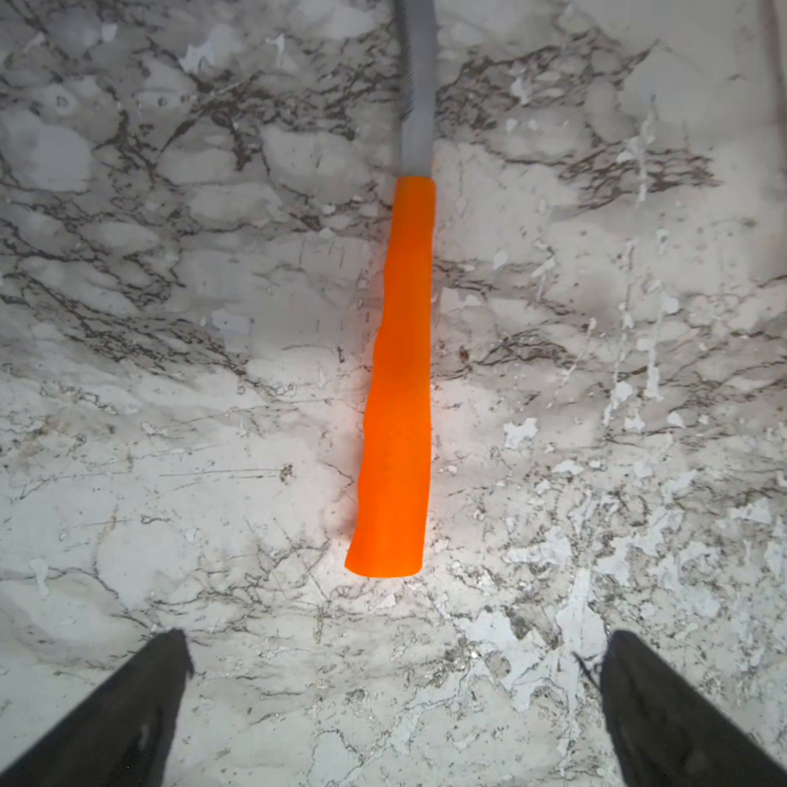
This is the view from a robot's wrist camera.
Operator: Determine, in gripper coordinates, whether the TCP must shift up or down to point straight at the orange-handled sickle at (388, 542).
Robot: Down
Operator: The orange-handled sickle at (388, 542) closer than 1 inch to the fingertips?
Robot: No
